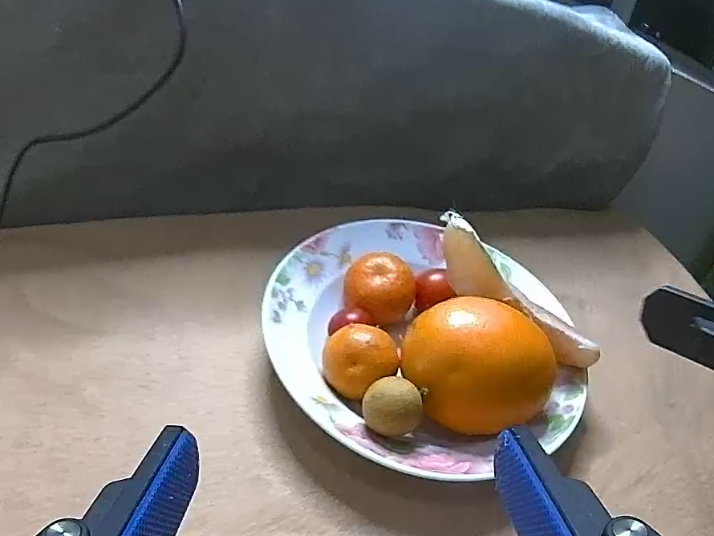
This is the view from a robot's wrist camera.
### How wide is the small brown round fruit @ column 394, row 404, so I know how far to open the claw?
About 25 mm

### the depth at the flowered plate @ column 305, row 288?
About 272 mm

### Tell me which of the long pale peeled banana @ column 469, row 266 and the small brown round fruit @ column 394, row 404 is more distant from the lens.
The long pale peeled banana

